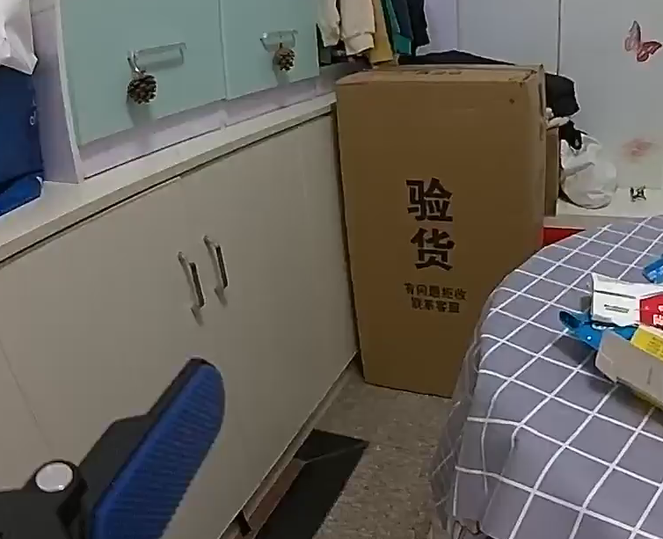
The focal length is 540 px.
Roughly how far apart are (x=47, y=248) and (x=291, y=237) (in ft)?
1.961

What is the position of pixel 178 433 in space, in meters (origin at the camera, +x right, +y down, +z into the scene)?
(-0.030, 0.031, 0.098)

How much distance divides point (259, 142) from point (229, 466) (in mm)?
624

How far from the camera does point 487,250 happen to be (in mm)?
1179

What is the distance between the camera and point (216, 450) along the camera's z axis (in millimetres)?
971

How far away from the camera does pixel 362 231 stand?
129.8cm

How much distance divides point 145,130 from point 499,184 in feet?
2.357

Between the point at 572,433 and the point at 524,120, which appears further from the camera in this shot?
the point at 524,120

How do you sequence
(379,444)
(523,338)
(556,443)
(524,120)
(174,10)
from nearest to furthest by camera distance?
(556,443) < (523,338) < (174,10) < (524,120) < (379,444)

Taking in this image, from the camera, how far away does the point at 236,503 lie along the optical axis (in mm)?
1031

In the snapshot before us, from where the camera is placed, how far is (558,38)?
150.3 cm

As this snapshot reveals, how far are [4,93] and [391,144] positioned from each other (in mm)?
805

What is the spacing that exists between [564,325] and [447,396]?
3.381 feet

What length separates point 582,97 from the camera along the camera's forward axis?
155.3cm

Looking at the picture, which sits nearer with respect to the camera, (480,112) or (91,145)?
(91,145)

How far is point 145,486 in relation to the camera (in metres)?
0.085

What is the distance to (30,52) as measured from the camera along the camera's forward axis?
26.27 inches

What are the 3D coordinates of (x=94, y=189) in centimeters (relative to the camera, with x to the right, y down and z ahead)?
(-34.7, -10.4, 72.6)

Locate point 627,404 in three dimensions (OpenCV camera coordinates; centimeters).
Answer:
(19.4, 9.7, 32.0)

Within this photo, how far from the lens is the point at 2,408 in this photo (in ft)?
1.844

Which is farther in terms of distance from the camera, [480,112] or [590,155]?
[590,155]

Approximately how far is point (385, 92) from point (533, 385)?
2.926ft

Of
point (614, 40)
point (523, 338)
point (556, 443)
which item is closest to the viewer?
point (556, 443)
